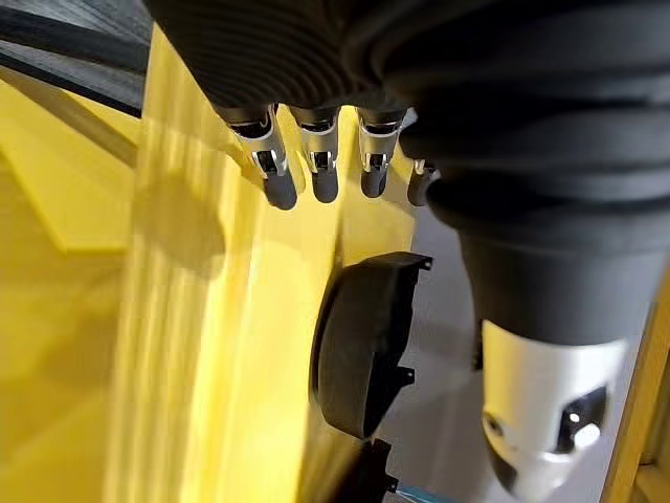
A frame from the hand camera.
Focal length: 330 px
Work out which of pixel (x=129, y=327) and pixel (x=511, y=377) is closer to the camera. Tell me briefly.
Pixel (x=511, y=377), by the look of it.

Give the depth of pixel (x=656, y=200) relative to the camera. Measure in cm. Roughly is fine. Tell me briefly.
5 cm or so.

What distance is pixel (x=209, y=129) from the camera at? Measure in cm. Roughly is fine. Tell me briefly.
13 cm, roughly.

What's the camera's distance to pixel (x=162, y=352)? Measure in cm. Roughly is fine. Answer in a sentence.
That's 13 cm.

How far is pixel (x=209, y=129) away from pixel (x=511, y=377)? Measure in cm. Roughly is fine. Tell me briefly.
Estimated: 13 cm.

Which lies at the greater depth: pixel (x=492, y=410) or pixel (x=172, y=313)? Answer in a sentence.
Pixel (x=172, y=313) lies farther out.

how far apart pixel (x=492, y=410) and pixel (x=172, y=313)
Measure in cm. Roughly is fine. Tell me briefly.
approx 12 cm

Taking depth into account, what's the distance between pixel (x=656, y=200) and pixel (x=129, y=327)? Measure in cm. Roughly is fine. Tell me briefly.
Best guess: 16 cm.

